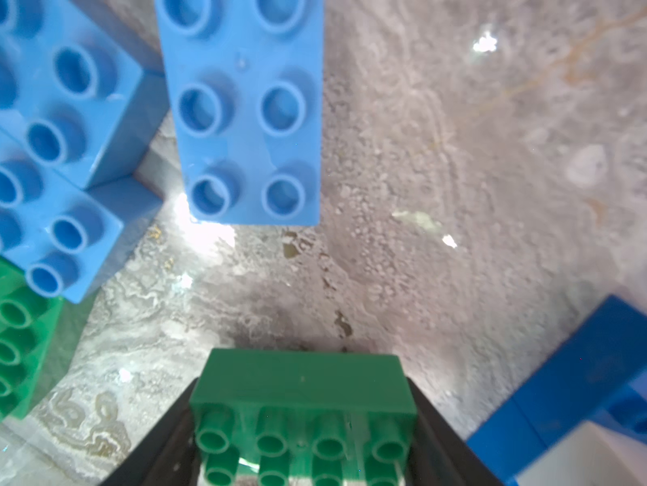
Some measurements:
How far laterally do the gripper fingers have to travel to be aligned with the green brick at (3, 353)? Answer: For the green brick at (3, 353): 9.1 centimeters to the left.
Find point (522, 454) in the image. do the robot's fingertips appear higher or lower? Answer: The robot's fingertips are higher in the image.
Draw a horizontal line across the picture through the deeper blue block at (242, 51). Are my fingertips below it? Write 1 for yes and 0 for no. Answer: 1.
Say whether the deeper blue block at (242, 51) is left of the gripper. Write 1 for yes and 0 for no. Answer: 1
